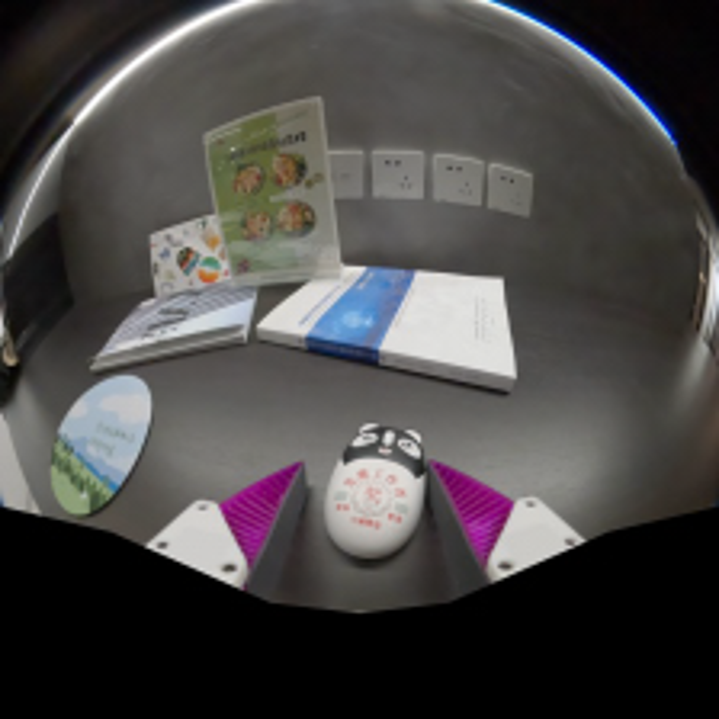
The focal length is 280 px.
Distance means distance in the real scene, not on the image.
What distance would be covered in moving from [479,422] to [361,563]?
15.7 centimetres

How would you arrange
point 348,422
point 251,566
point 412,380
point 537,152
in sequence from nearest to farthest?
point 251,566 → point 348,422 → point 412,380 → point 537,152

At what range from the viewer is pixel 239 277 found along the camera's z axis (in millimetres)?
464

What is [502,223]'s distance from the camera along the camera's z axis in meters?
0.419

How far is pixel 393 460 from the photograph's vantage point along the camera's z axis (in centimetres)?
14.5

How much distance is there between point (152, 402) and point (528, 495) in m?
0.382

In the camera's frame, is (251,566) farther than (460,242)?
No

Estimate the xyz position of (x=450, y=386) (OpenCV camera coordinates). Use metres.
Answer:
(0.091, 0.028, 0.270)

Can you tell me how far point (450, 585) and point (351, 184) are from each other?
21.01 inches

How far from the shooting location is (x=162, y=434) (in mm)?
220

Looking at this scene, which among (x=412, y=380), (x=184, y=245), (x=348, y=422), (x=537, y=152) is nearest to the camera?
(x=348, y=422)

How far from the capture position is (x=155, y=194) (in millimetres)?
418

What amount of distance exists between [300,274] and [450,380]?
12.09 inches

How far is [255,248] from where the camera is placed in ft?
1.408

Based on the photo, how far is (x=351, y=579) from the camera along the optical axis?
5.19 inches

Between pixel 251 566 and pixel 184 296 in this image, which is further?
pixel 184 296

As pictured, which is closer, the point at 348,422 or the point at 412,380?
the point at 348,422

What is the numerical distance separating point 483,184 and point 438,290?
0.744ft

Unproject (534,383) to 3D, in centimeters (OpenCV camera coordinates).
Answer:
(19.2, 2.7, 26.5)

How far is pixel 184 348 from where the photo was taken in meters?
0.324

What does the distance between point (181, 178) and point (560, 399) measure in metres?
0.749

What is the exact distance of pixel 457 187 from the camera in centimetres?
39.5

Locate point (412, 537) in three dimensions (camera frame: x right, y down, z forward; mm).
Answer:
(34, 117, 154)
